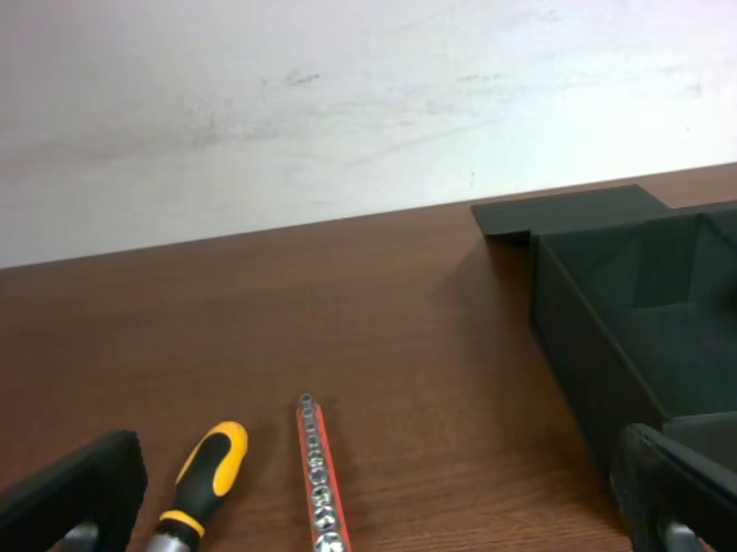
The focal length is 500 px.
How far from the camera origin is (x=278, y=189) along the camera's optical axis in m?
0.608

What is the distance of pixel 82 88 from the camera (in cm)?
54.3

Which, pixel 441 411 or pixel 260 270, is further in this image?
pixel 260 270

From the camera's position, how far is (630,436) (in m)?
0.089

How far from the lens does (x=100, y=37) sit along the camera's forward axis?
20.50 inches

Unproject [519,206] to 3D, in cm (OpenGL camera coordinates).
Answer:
(17.9, 8.2, -58.3)

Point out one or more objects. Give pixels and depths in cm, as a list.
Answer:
- yellow-black screwdriver [204,483]: 26.8 cm
- white wall [274,108]: 56.2 cm
- red socket rail [318,491]: 26.1 cm

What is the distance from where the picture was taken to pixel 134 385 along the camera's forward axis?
39.1 cm

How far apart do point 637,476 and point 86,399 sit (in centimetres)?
40.2

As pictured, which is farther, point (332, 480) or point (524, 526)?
point (332, 480)

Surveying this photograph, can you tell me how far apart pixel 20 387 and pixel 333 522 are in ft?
1.035

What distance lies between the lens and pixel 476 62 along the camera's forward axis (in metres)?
0.547

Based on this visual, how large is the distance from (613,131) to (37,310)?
678 millimetres

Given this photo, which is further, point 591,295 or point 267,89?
point 267,89

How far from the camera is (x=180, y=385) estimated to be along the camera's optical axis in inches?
15.08

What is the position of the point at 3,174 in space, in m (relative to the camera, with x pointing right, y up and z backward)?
(-0.422, 0.118, -0.585)

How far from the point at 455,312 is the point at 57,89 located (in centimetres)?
48.6

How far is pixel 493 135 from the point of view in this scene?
1.926 feet
